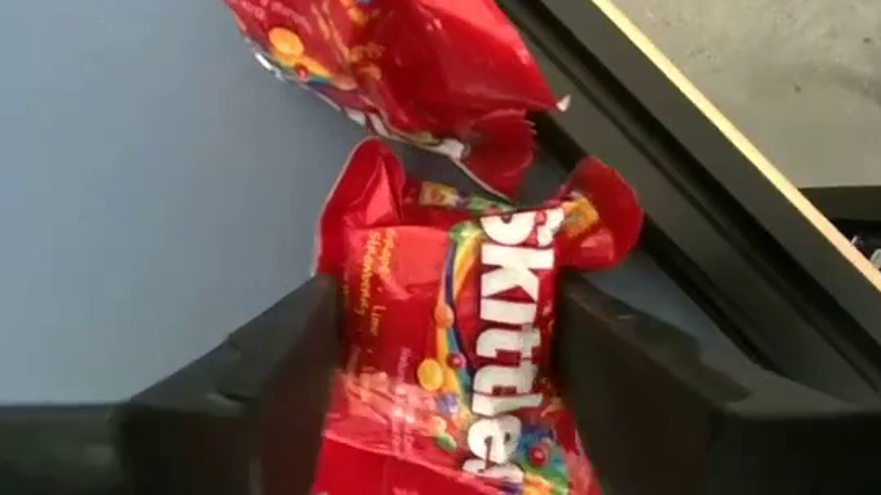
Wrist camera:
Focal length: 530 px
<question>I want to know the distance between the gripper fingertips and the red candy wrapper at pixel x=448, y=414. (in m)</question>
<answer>0.026</answer>
